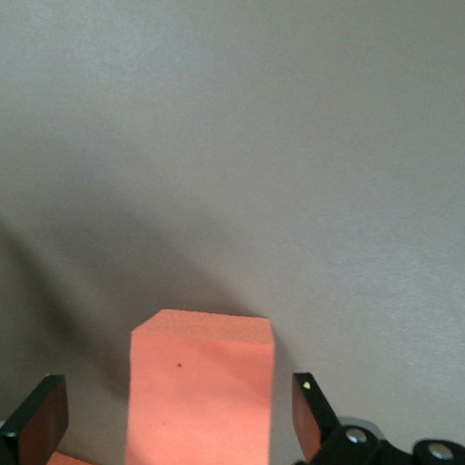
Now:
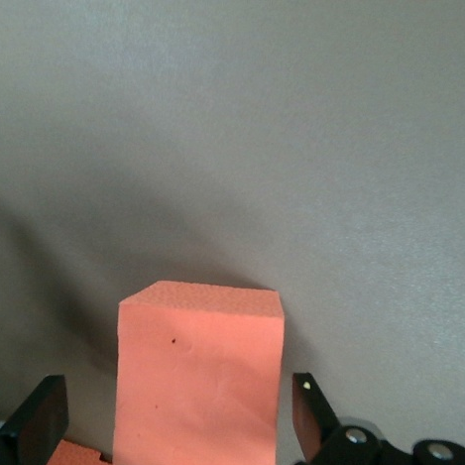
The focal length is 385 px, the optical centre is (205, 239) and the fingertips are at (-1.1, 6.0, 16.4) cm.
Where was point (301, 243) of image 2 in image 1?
[290, 275]
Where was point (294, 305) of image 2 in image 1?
[284, 332]
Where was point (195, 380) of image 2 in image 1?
[198, 400]
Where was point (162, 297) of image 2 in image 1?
[168, 326]
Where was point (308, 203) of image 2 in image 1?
[295, 241]
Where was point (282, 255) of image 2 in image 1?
[272, 286]
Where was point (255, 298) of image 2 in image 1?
[249, 326]
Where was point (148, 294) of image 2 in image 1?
[155, 323]
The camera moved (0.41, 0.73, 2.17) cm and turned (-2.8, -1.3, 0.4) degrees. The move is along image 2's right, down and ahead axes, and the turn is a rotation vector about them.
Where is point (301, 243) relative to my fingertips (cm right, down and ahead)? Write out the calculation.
Same point in image 1: (290, 275)
Lens distortion: small
With the camera's turn undone = (290, 275) rotated by (2.8, 1.3, -0.4) degrees = (299, 256)
Disparity in y = 256 − 243 = 13 px
Pixels from centre = 256 − 239 = 17 px
Depth = (focal length × move down − pixels from centre × move ahead) / disparity = (385 × 0.73 − 17 × 2.17) / 13 = (281.05 − 36.89) / 13 = 244.16 / 13 = 18.8 cm
Right of the camera = (x − centre x) × depth / focal length = (301 − 205) × 18.8 / 385 = 4.7 cm
Down from the camera = (y − centre y) × depth / focal length = (243 − 239) × 18.8 / 385 = 0.2 cm
From the fingertips = (right, down, depth) − fingertips = (4.7, 0.2, 18.8) − (-1.1, 6.0, 16.4) = (5.8, -5.8, 2.4) cm
Between the fingers? no
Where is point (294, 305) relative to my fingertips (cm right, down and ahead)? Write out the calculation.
Same point in image 1: (284, 332)
Lens distortion: small
With the camera's turn undone = (284, 332) rotated by (2.8, 1.3, -0.4) degrees = (293, 312)
Disparity in y = 312 − 305 = 7 px, too small to triangulate
Depth by eye ≈ 18.4 cm
Right of the camera = (x − centre x) × depth / focal length = (294 − 205) × 18.4 / 385 = 4.3 cm
Down from the camera = (y − centre y) × depth / focal length = (305 − 239) × 18.4 / 385 = 3.2 cm
From the fingertips = (right, down, depth) − fingertips = (4.3, 3.2, 18.4) − (-1.1, 6.0, 16.4) = (5.4, -2.8, 2.0) cm
Between the fingers? no
